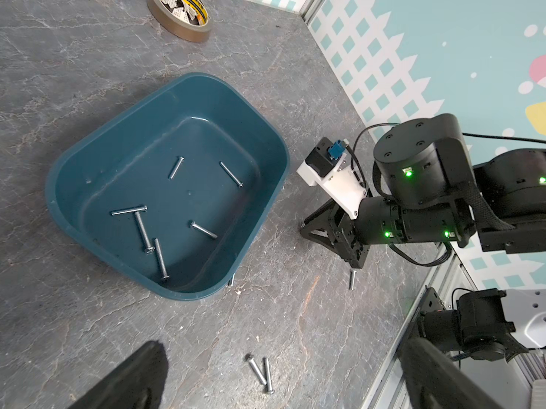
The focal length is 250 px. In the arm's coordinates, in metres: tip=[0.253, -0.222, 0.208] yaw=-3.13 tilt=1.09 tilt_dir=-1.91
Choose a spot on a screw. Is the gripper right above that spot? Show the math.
Screw: at (249, 357)
Where the gripper would land: (171, 362)
Error right in the image: about 0.084 m
Error up in the image: about 0.005 m
Image right, in the arm's axes = (cos(yaw), sin(yaw)) = (cos(-3.13), sin(-3.13)) = (-1.000, -0.012)
Image up, in the arm's axes = (-sin(yaw), cos(yaw)) = (0.012, -1.000)
Move = error right * image right + error up * image up = 0.084 * (-1.000, -0.012) + 0.005 * (0.012, -1.000) = (-0.084, -0.006) m
New position = tip + move = (0.253, -0.222) + (-0.084, -0.006) = (0.169, -0.228) m
Length of the move = sqrt((-0.084)^2 + (-0.006)^2) = 0.084 m
Lined up (within 0.02 m)? 0.084 >= 0.02, so no
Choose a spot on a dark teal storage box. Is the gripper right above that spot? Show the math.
Dark teal storage box: at (195, 119)
Where the gripper would land: (171, 362)
Error right in the image: about -0.029 m (measured in the arm's xy plane; from this camera angle, the point appears right of the landing spot)
Error up in the image: about 0.278 m
Image right, in the arm's axes = (cos(yaw), sin(yaw)) = (cos(-3.13), sin(-3.13)) = (-1.000, -0.012)
Image up, in the arm's axes = (-sin(yaw), cos(yaw)) = (0.012, -1.000)
Move = error right * image right + error up * image up = -0.029 * (-1.000, -0.012) + 0.278 * (0.012, -1.000) = (0.032, -0.278) m
New position = tip + move = (0.253, -0.222) + (0.032, -0.278) = (0.285, -0.500) m
Length of the move = sqrt(0.032^2 + (-0.278)^2) = 0.280 m
Lined up (within 0.02 m)? 0.280 >= 0.02, so no
